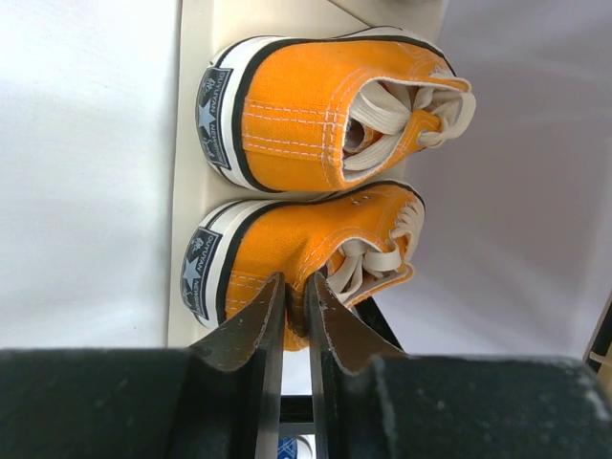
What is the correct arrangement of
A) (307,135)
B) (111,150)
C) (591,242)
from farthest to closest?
1. (591,242)
2. (111,150)
3. (307,135)

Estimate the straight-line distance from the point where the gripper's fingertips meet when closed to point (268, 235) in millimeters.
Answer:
23

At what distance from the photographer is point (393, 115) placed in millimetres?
180

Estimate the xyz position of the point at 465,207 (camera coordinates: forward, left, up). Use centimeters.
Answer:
(39.1, -16.7, 2.7)

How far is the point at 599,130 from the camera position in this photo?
324 mm

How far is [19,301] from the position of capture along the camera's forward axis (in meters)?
0.15

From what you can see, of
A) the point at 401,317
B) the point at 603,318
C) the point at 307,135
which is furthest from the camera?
the point at 401,317

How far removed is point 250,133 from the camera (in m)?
0.14

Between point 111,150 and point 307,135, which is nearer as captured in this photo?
point 307,135

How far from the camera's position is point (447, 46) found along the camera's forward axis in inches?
15.68

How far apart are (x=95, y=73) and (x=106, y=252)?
0.08 metres

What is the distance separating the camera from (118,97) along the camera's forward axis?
0.512 feet

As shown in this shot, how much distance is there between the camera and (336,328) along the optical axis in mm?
91

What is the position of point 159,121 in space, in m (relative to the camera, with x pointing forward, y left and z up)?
(0.174, 0.068, 0.052)

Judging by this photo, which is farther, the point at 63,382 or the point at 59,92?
the point at 59,92

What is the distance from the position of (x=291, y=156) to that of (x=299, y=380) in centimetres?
29.3

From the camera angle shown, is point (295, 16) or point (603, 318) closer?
point (295, 16)

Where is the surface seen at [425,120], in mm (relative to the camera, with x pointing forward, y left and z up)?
(197, -63, 59)

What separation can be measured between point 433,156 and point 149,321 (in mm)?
332

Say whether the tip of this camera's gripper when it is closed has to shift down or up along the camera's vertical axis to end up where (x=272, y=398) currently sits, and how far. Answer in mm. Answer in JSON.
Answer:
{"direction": "down", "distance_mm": 20}

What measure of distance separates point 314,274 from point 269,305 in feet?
0.11

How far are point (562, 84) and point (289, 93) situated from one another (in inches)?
12.96

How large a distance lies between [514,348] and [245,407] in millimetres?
395

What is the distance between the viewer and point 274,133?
0.13m

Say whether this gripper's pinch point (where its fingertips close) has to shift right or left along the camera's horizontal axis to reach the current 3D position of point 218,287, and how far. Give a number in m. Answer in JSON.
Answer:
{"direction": "left", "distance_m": 0.032}

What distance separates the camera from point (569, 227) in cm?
33.8

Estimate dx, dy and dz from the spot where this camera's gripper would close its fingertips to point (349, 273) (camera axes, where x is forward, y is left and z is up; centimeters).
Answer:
(4.6, -2.6, -0.1)
